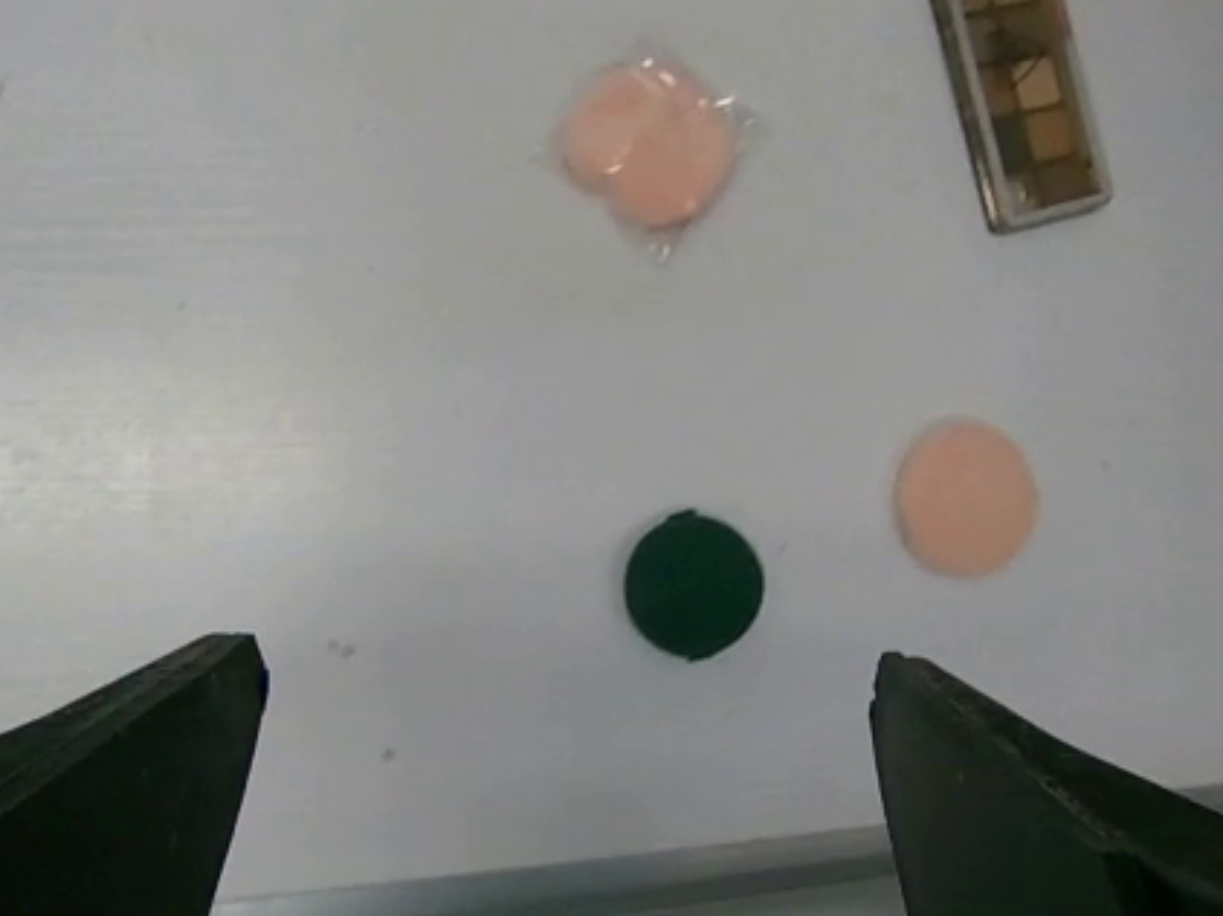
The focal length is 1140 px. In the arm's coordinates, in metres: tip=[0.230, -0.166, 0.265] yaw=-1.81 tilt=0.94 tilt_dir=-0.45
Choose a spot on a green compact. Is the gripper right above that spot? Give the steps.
Green compact: pixel (694, 584)
Spot straight below the gripper: (396, 609)
Offset right in the image ≈ 0.106 m
Offset up in the image ≈ 0.009 m
Image right, in the arm's axes = (cos(yaw), sin(yaw)) = (cos(-1.81), sin(-1.81)) = (-0.237, -0.972)
Image up, in the arm's axes = (-sin(yaw), cos(yaw)) = (0.972, -0.237)
Move = offset right · image right + offset up · image up = 0.106 · (-0.237, -0.972) + 0.009 · (0.972, -0.237) = (-0.016, -0.105) m
New position = tip + move = (0.230, -0.166) + (-0.016, -0.105) = (0.214, -0.271) m
Length of the move = √((-0.016)² + (-0.105)²) = 0.106 m
Lined up (within 0.02 m)? 0.106 ≥ 0.02, so no
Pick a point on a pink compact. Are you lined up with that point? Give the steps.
Pink compact: pixel (653, 146)
Spot straight below the gripper: (396, 609)
Offset right in the image ≈ 0.087 m
Offset up in the image ≈ 0.164 m
Image right, in the arm's axes = (cos(yaw), sin(yaw)) = (cos(-1.81), sin(-1.81)) = (-0.237, -0.972)
Image up, in the arm's axes = (-sin(yaw), cos(yaw)) = (0.972, -0.237)
Move = offset right · image right + offset up · image up = 0.087 · (-0.237, -0.972) + 0.164 · (0.972, -0.237) = (0.139, -0.123) m
New position = tip + move = (0.230, -0.166) + (0.139, -0.123) = (0.369, -0.289) m
Length of the move = √(0.139² + (-0.123)²) = 0.186 m
Lined up (within 0.02 m)? 0.186 ≥ 0.02, so no
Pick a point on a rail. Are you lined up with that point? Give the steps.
Rail: pixel (694, 911)
Spot straight below the gripper: (396, 609)
Offset right in the image ≈ 0.112 m
Offset up in the image ≈ -0.115 m
Image right, in the arm's axes = (cos(yaw), sin(yaw)) = (cos(-1.81), sin(-1.81)) = (-0.237, -0.972)
Image up, in the arm's axes = (-sin(yaw), cos(yaw)) = (0.972, -0.237)
Move = offset right · image right + offset up · image up = 0.112 · (-0.237, -0.972) + (-0.115) · (0.972, -0.237) = (-0.138, -0.082) m
New position = tip + move = (0.230, -0.166) + (-0.138, -0.082) = (0.092, -0.248) m
Length of the move = √((-0.138)² + (-0.082)²) = 0.161 m
Lined up (within 0.02 m)? 0.161 ≥ 0.02, so no
